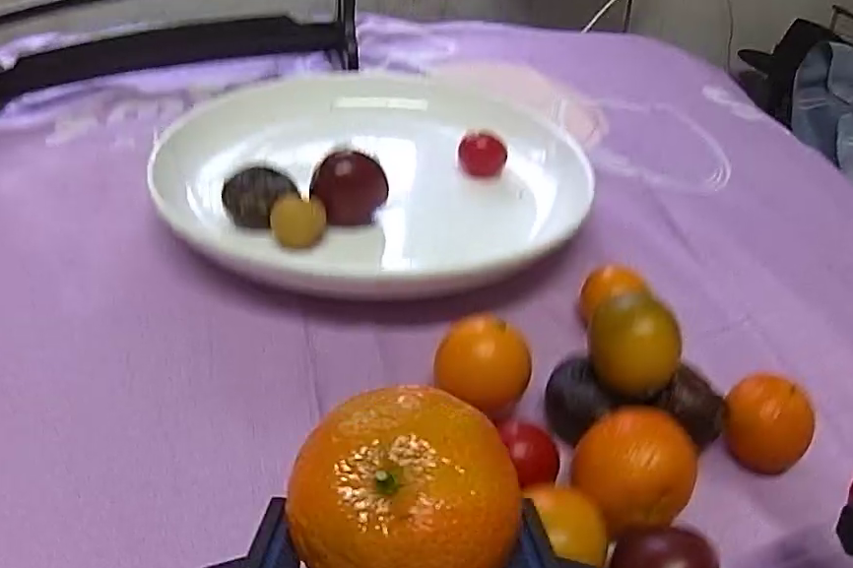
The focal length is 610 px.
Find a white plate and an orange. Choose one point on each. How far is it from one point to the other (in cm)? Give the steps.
White plate: pixel (448, 231), depth ≈ 32.1 cm
Orange: pixel (405, 502), depth ≈ 9.5 cm
Offset in the image plane ≈ 9.8 cm
Depth offset = 32.1 − 9.5 = 22.6 cm
Total distance = √(offset in the image plane² + depth offset²) = √(9.8² + 22.6²) = 24.6 cm
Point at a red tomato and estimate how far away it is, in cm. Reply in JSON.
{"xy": [536, 454], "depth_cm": 19.9}
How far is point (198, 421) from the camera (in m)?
0.230
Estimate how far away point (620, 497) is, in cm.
18.5
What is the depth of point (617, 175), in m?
0.380
